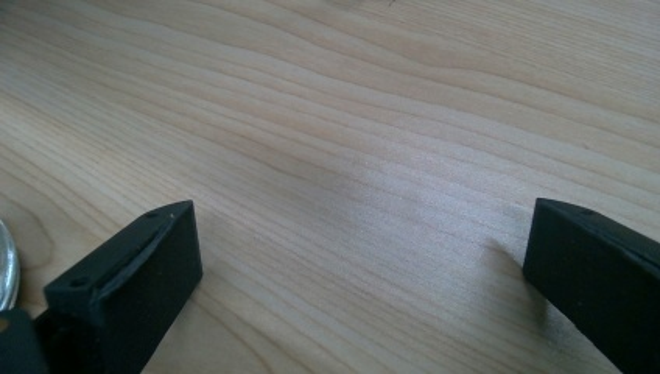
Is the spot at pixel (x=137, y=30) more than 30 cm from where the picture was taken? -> Nope
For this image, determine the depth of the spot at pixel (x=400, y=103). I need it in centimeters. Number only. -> 15.7
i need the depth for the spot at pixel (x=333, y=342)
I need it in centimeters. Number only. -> 11.1
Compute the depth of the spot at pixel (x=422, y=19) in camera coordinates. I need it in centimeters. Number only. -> 18.5
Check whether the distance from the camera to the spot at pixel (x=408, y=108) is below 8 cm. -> Nope
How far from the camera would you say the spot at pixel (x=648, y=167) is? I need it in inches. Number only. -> 5.5
